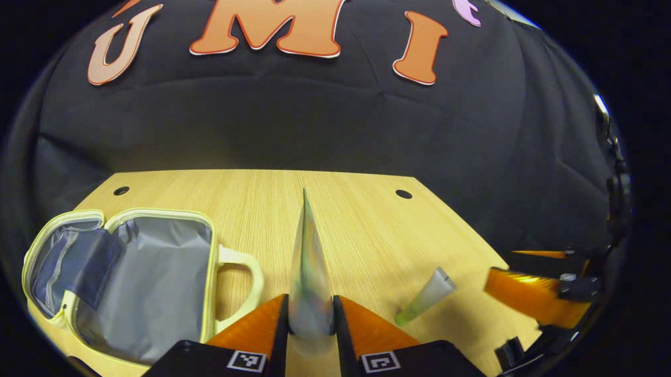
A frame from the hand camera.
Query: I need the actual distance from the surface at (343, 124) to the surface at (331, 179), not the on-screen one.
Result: 19.7 centimetres
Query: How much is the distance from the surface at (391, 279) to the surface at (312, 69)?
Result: 57.3 centimetres
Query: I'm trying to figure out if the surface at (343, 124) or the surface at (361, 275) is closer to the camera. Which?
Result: the surface at (361, 275)
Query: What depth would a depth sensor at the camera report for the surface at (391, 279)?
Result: 33.3 centimetres
